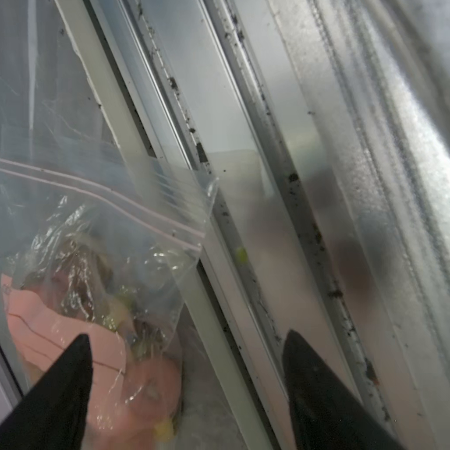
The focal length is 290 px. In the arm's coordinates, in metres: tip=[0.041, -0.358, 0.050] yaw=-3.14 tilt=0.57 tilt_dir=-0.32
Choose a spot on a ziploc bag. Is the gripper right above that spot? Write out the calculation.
Ziploc bag: at (109, 218)
Where the gripper would land: (234, 286)
Error right in the image ≈ -0.068 m
Error up in the image ≈ 0.015 m
Image right, in the arm's axes = (cos(yaw), sin(yaw)) = (cos(-3.14), sin(-3.14)) = (-1.000, -0.002)
Image up, in the arm's axes = (-sin(yaw), cos(yaw)) = (0.002, -1.000)
Move = error right × image right + error up × image up = -0.068 × (-1.000, -0.002) + 0.015 × (0.002, -1.000) = (0.068, -0.015) m
Target = tip + move = (0.041, -0.358) + (0.068, -0.015) = (0.109, -0.373) m
Distance to move = √(0.068² + (-0.015)²) = 0.070 m
Lined up (within 0.02 m)? 0.070 ≥ 0.02, so no
